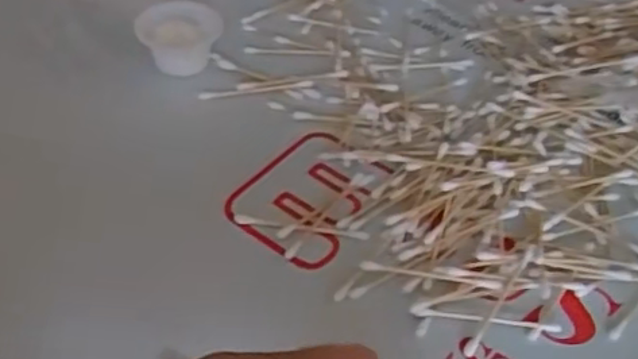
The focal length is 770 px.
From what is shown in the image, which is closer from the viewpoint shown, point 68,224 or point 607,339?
point 607,339

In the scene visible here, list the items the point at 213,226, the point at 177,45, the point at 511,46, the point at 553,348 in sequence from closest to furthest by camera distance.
1. the point at 553,348
2. the point at 213,226
3. the point at 177,45
4. the point at 511,46

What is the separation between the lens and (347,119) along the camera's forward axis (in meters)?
0.472

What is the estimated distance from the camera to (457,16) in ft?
1.851

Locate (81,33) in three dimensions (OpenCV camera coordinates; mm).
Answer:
(-157, -97, 511)

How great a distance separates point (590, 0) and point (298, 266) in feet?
1.126

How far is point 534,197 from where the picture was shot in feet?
1.400

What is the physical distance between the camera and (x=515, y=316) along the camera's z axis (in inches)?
15.14

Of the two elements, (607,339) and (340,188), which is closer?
(607,339)

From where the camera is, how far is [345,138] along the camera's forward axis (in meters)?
0.467

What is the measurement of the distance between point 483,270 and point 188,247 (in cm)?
15.5

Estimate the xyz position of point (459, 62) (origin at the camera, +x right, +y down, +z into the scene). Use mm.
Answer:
(96, -80, 522)

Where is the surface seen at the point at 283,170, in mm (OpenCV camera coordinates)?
(-20, -5, 446)

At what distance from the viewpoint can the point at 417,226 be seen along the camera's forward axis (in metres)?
0.414

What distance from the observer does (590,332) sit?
0.382 m

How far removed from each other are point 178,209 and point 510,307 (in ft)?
0.605

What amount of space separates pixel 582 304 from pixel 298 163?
0.573ft

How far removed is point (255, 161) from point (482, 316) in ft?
0.517

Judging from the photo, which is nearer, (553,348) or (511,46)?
(553,348)

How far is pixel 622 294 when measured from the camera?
399mm

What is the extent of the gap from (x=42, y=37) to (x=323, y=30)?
0.613 feet

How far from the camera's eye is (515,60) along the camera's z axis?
0.521 metres

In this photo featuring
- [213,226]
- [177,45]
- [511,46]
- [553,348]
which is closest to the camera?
[553,348]
